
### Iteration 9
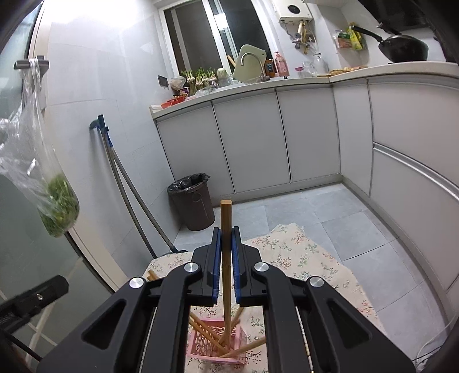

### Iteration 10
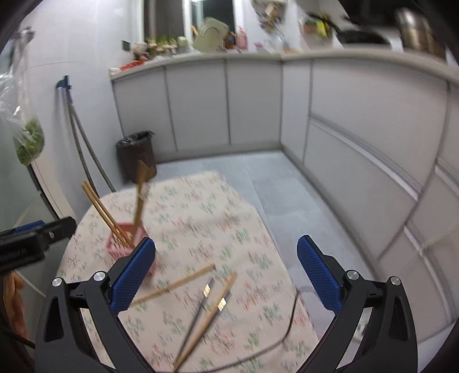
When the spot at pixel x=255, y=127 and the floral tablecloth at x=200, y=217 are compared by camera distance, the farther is the spot at pixel x=255, y=127.
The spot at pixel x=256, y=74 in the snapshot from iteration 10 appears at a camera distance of 1019 millimeters.
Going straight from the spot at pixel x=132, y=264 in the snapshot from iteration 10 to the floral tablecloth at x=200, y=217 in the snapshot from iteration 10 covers 380 millimeters.
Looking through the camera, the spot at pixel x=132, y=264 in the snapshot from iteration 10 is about 74 millimeters away.
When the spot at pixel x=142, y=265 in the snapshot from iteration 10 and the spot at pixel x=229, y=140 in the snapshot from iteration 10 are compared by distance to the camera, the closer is the spot at pixel x=142, y=265 in the snapshot from iteration 10.
